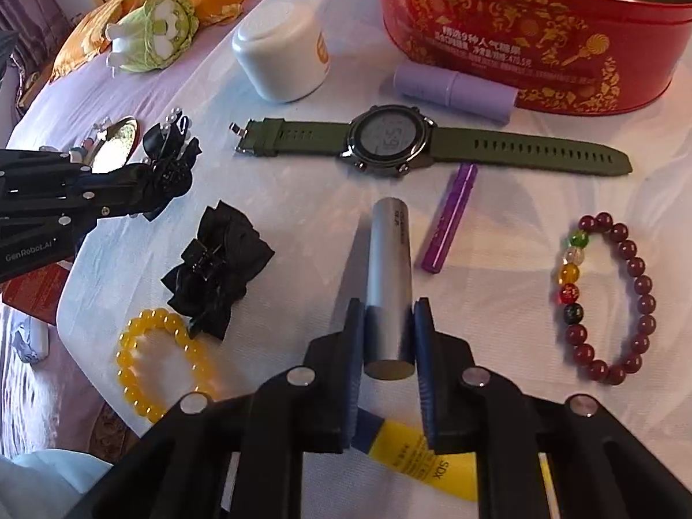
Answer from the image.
If the red tin at (532, 32) were shoved to the right across the picture, would it head toward the middle or the edge?
The edge.
If the arm on the image's left takes whichever of the two is further left, which does it take, the silver tube or the black flower clip?
The black flower clip.
Mirror this picture across its vertical midline: is the red tin at (532, 32) now right or left of centre?
Left.
Would cropping away the left half of this picture keep the black flower clip in view?
No.
